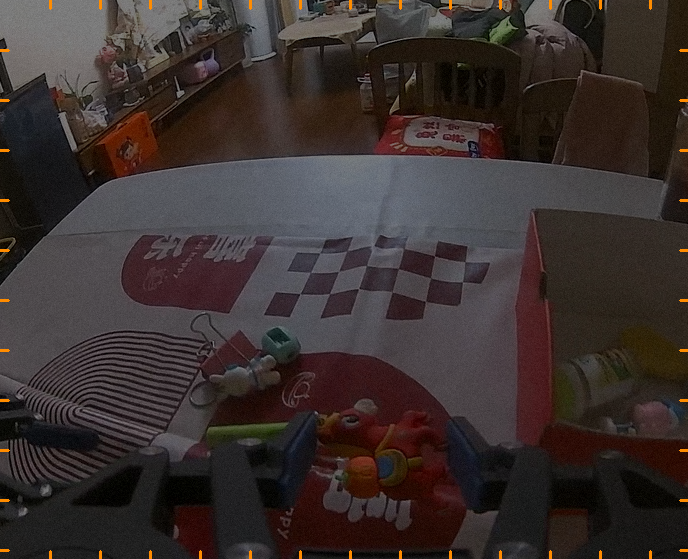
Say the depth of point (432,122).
About 117.6 cm
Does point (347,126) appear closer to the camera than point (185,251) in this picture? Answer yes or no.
No
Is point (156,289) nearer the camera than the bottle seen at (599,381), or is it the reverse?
The bottle seen at (599,381)
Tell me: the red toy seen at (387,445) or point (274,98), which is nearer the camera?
The red toy seen at (387,445)
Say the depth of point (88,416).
About 36.1 cm
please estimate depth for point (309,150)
About 241.6 cm
